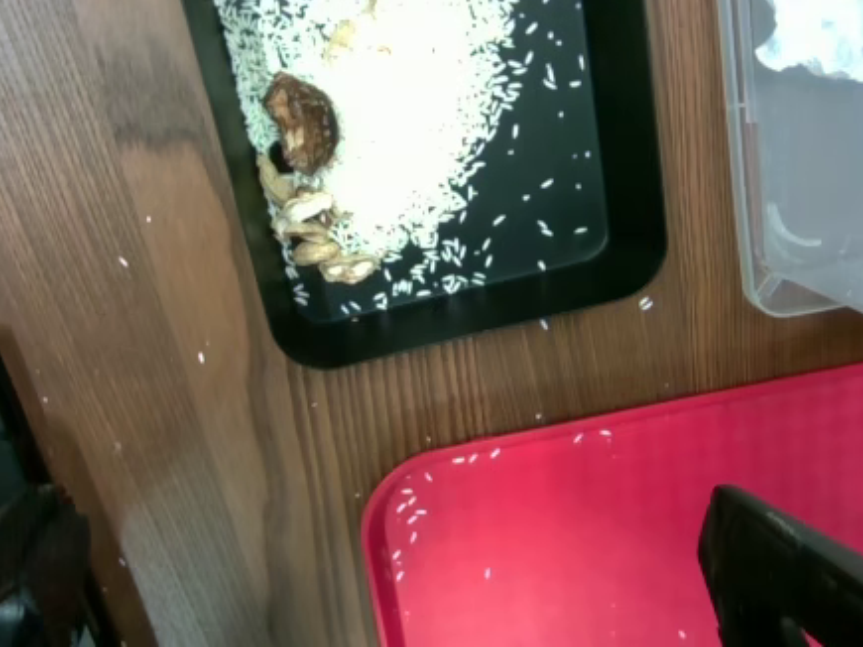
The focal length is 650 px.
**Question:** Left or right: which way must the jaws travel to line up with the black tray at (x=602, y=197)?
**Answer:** Right

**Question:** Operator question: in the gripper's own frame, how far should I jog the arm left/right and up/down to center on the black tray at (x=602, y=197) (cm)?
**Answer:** 10.8 cm to the right, then 3.1 cm down

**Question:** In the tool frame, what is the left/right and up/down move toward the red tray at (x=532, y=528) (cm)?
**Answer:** 8.2 cm to the right, then 22.1 cm down

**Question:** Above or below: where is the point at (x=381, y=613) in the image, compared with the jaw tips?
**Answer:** Below

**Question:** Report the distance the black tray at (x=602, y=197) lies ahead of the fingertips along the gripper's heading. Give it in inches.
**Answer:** Roughly 9.9 in

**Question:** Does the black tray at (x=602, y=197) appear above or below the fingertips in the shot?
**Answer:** Above

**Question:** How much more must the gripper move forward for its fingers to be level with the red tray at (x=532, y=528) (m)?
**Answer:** Roughly 0.209 m

